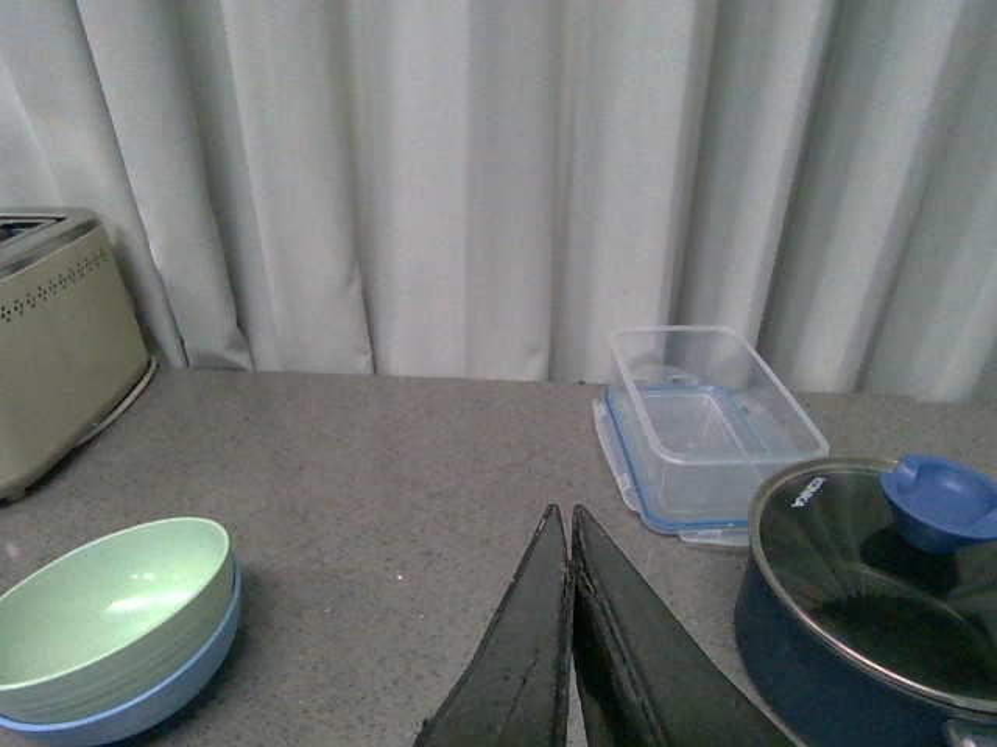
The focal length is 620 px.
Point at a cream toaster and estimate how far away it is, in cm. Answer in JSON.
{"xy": [73, 357], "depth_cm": 54.7}
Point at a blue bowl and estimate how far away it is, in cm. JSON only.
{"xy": [158, 704], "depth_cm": 31.1}
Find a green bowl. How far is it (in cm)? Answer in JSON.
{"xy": [102, 623], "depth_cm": 37.4}
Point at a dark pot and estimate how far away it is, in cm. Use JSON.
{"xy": [884, 669], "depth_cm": 26.7}
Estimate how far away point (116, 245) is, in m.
0.61
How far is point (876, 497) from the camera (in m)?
0.36
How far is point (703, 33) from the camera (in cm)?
49.4
